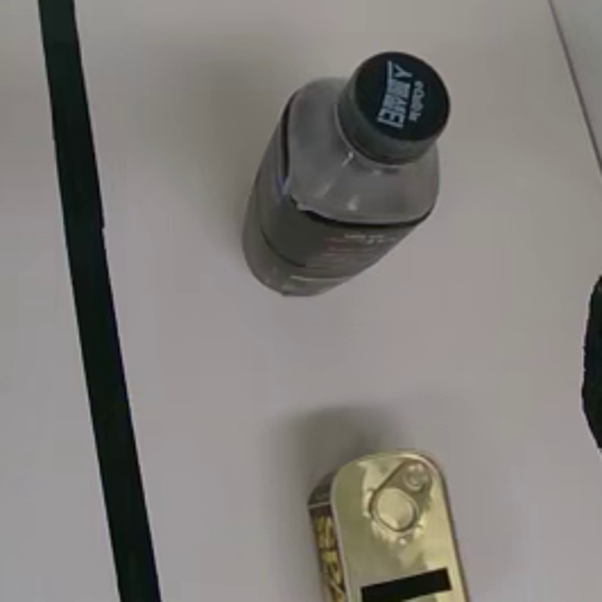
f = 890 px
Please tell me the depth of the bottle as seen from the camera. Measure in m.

0.351 m

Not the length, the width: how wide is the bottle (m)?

0.074 m

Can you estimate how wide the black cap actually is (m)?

0.038 m

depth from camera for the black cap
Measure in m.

0.330 m

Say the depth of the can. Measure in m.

0.387 m

